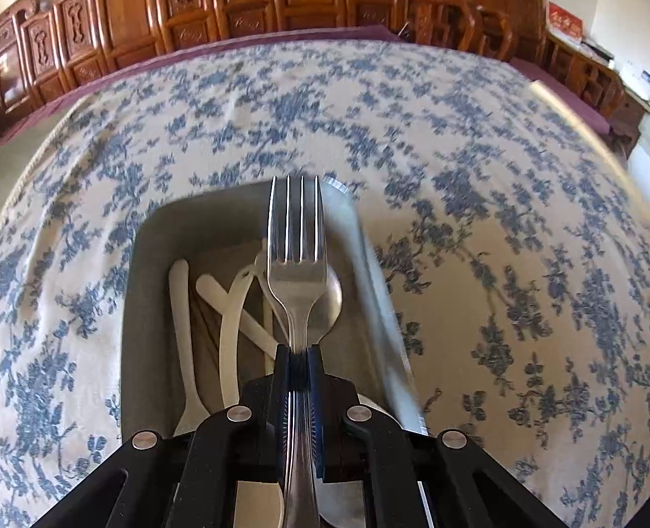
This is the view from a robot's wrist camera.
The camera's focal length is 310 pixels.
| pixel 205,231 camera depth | 7.2 inches |
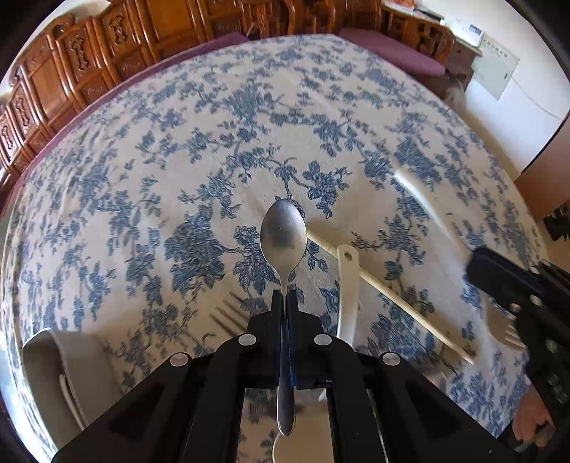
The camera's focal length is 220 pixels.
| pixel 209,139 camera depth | 8.0 inches |
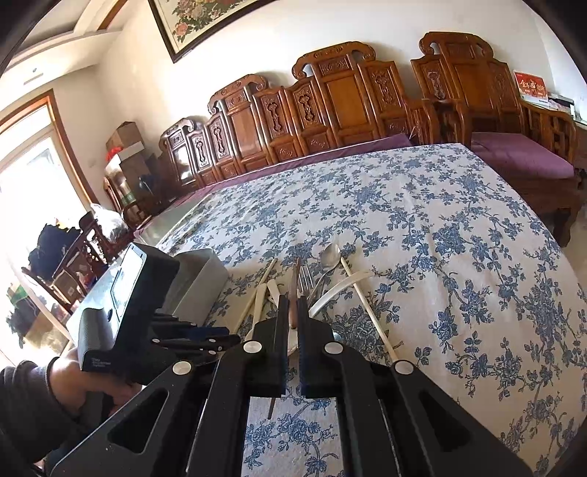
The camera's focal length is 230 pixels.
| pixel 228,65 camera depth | 46.1 inches |
